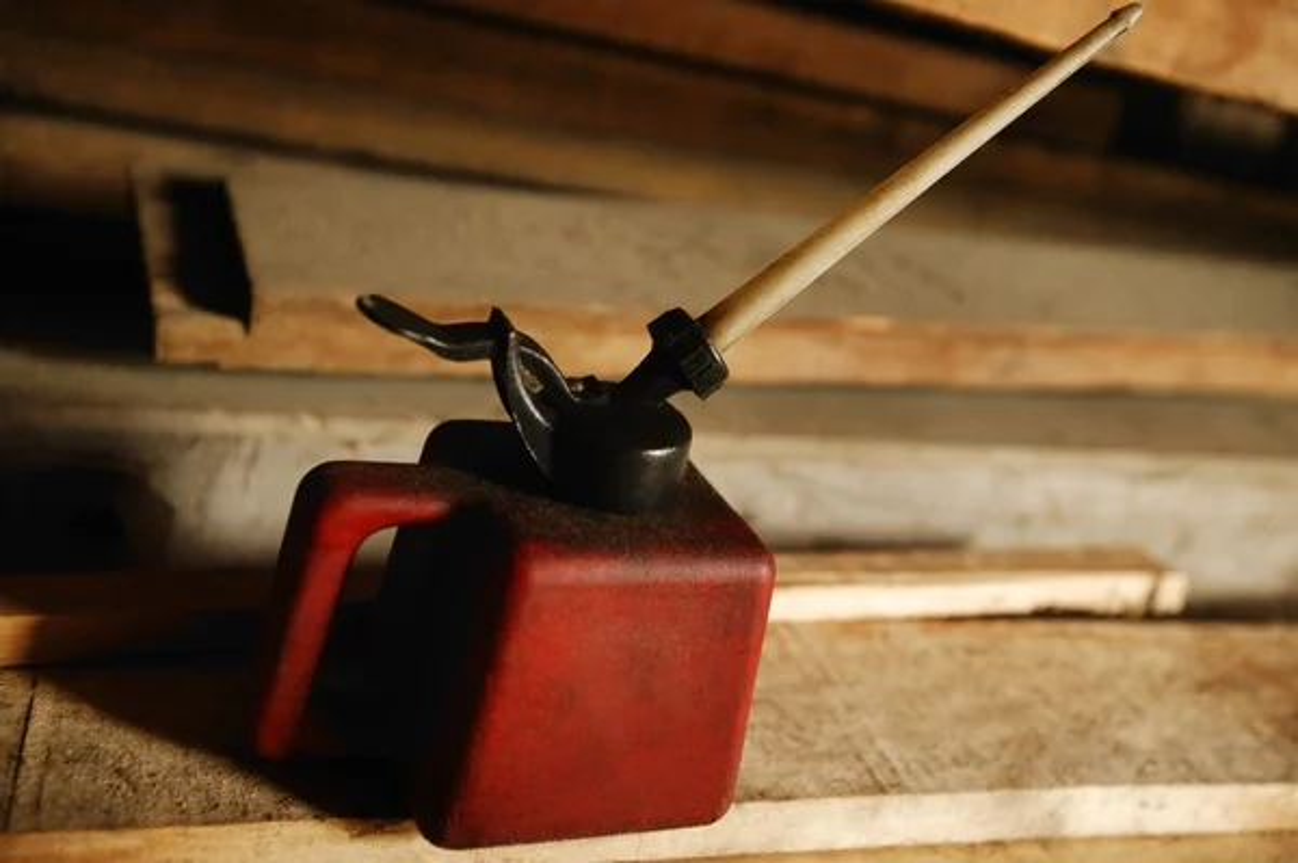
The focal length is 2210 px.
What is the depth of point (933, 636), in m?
0.79
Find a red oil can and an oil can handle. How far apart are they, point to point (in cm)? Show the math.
Red oil can: at (537, 621), depth ~ 60.1 cm
Oil can handle: at (323, 574), depth ~ 60.8 cm
Difference across the image ~ 6.0 cm
Depth difference = 60.8 - 60.1 = 0.7 cm
Total distance = sqrt(difference across the image**2 + depth difference**2) = sqrt(6.0**2 + 0.7**2) = 6.0 cm
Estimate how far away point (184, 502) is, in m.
0.77
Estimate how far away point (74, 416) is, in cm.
73.9
